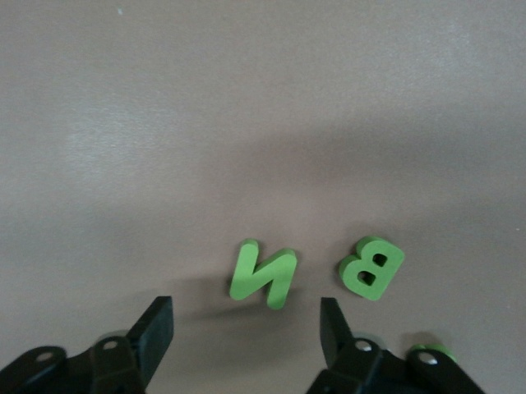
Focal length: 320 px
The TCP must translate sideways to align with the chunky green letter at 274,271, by 15 millimeters right.
